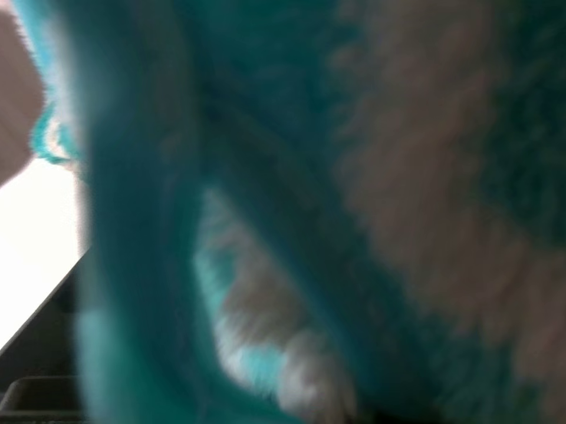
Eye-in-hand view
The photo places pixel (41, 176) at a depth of 15.1 cm.
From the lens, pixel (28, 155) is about 15.1 cm away.
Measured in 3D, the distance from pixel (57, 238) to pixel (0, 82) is 6.6 cm.
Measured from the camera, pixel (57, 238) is 15.2 cm away.
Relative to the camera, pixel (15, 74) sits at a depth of 15.0 cm.
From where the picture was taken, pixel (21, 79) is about 15.0 cm away.
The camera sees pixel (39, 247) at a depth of 15.2 cm.
